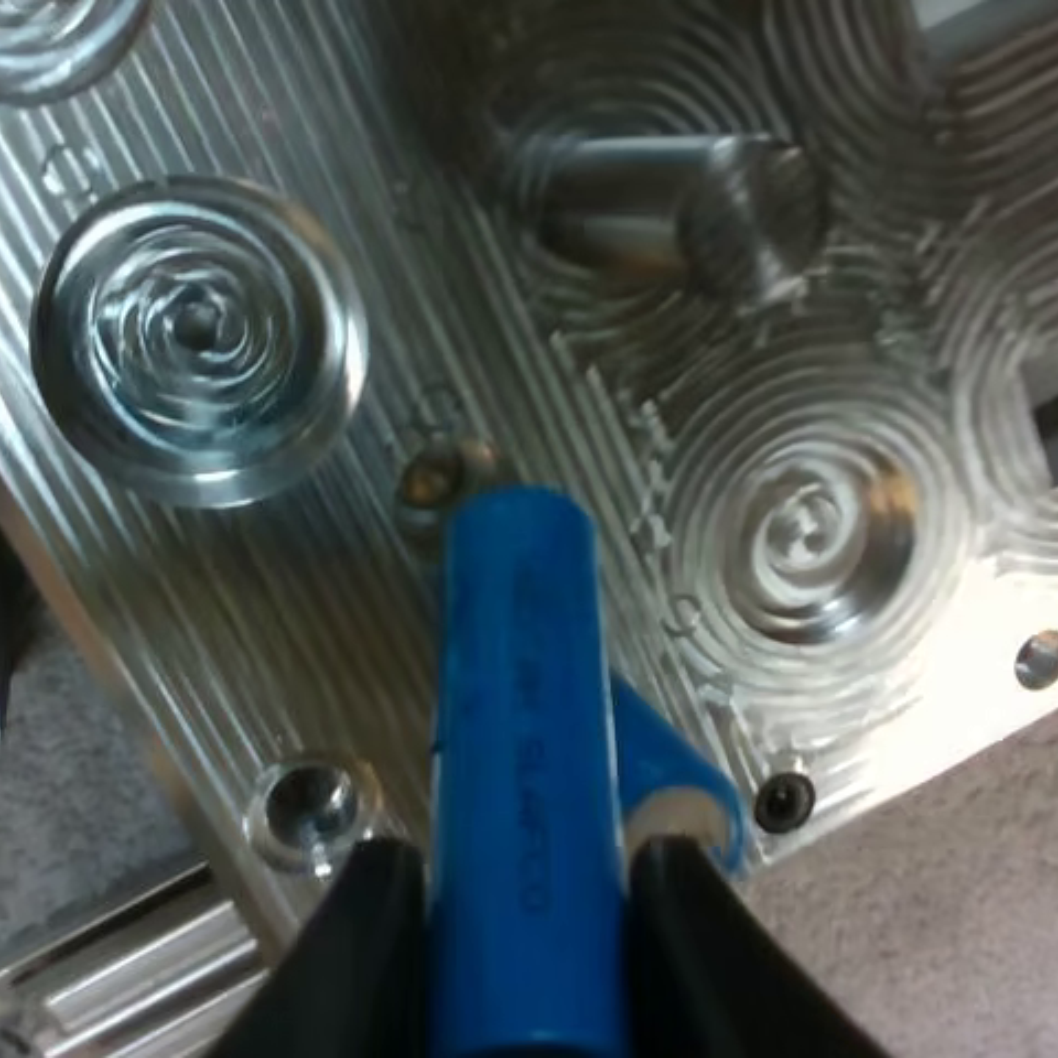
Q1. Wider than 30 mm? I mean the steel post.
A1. no

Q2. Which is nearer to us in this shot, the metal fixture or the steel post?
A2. The steel post is in front.

